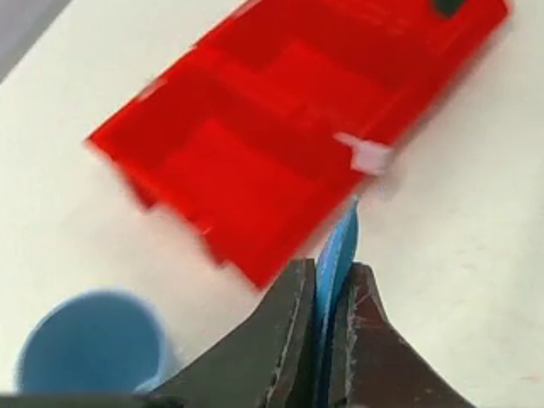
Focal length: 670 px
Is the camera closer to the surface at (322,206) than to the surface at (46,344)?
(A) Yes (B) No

B

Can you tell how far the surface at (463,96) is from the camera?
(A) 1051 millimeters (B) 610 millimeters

B

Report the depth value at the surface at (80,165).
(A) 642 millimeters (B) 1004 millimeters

A

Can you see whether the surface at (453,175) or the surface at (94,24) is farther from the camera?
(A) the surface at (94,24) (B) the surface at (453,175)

A

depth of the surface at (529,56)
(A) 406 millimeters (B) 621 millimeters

B

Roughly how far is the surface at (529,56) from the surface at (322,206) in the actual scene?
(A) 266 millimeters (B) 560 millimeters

A

